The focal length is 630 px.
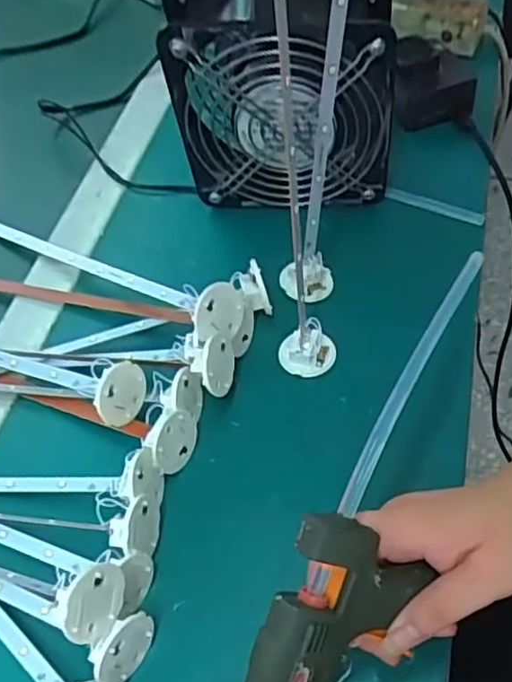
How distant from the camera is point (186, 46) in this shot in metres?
0.428

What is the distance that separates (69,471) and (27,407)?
56mm

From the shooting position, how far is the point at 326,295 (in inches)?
18.92

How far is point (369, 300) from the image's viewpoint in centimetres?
48.4

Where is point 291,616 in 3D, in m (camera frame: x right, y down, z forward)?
(0.014, 0.117, 0.252)

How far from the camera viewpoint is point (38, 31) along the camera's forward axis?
79.0cm

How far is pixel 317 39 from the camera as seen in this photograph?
41.7 centimetres

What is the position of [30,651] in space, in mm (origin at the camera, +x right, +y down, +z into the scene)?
(-115, 162, 324)

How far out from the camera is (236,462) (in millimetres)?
402

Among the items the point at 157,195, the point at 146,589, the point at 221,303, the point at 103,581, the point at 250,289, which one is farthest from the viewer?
the point at 157,195

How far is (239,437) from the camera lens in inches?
16.18

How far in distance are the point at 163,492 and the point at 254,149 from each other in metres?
0.257

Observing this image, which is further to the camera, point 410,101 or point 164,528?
point 410,101

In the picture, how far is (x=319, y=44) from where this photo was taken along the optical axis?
0.419 meters

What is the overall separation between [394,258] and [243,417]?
0.185 meters

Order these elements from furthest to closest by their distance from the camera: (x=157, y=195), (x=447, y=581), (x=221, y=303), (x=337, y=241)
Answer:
1. (x=157, y=195)
2. (x=337, y=241)
3. (x=221, y=303)
4. (x=447, y=581)

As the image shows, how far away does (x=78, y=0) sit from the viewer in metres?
0.774

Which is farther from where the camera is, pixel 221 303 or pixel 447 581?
pixel 221 303

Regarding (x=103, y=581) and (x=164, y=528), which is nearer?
(x=103, y=581)

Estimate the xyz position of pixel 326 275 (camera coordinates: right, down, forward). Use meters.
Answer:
(0.055, -0.045, 0.484)

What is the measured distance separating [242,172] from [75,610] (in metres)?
0.339

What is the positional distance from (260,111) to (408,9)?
0.932 feet

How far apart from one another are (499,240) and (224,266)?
1.156 m
